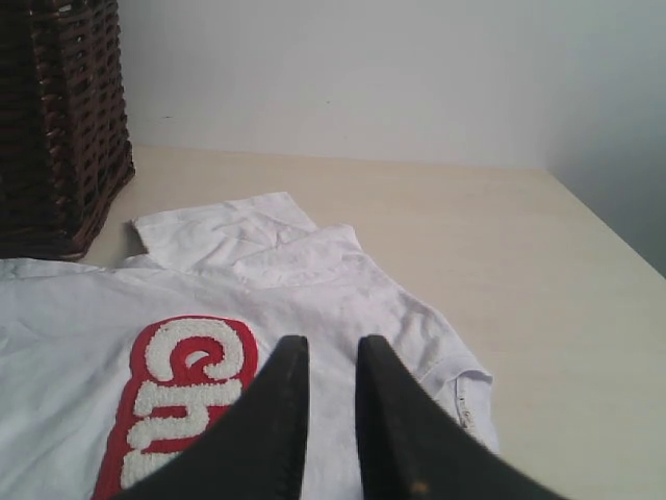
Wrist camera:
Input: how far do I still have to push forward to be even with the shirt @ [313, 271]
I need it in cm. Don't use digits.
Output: thirty centimetres
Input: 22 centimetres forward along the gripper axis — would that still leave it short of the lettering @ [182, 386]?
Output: no
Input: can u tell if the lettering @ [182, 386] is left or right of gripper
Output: left
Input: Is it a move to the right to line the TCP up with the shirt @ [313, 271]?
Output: no
